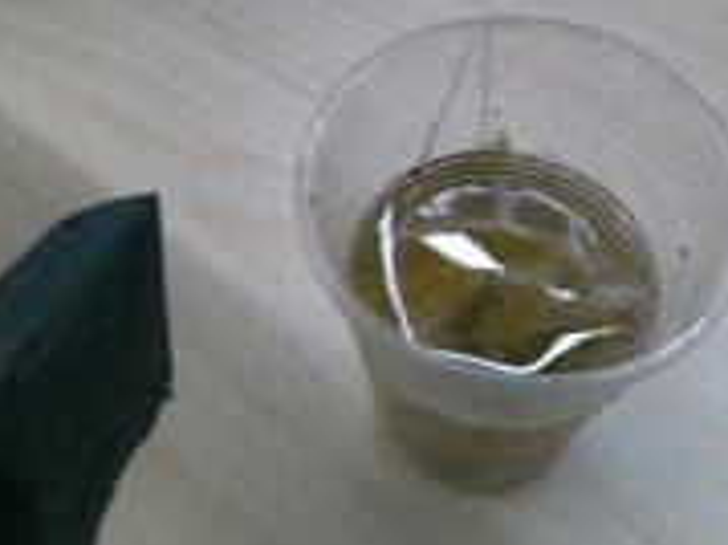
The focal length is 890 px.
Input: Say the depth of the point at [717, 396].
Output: 0.216 m
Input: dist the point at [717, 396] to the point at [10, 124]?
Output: 0.210 m
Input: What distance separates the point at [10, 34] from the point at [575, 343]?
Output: 0.213 m
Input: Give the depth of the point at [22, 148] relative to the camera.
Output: 0.257 m
